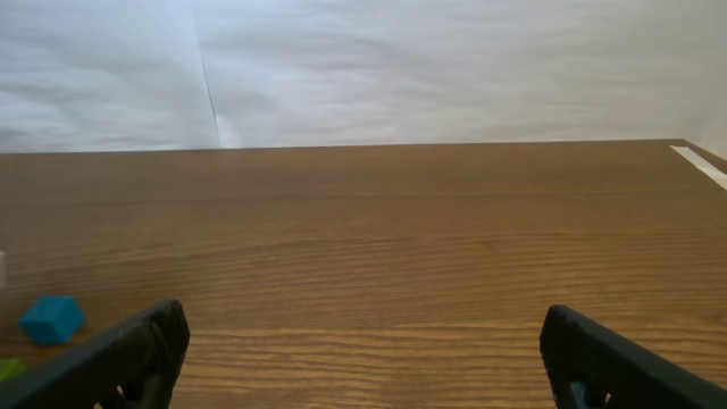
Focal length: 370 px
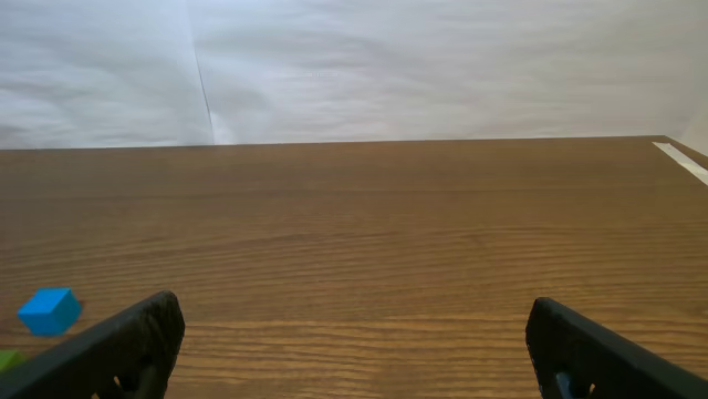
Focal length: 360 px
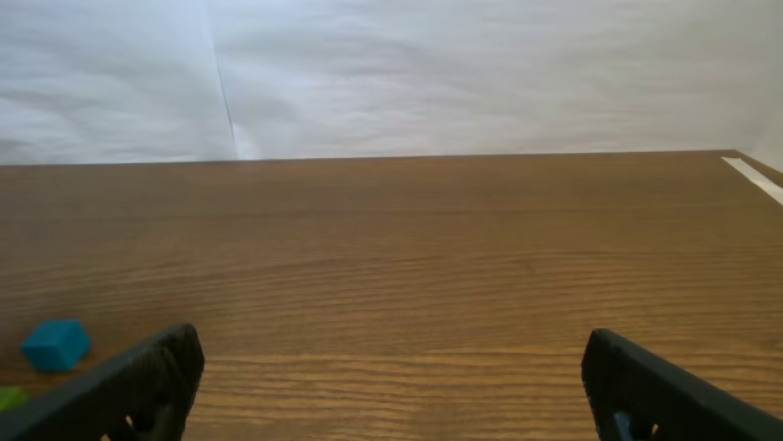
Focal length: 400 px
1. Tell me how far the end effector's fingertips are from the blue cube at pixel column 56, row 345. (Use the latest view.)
Around 31.7 cm.
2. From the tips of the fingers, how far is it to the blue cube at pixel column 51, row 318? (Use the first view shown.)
Around 31.7 cm.
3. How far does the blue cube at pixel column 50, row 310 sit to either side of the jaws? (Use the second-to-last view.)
Left: 24.8 cm.
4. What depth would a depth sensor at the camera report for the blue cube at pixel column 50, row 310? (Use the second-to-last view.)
Around 29.2 cm.
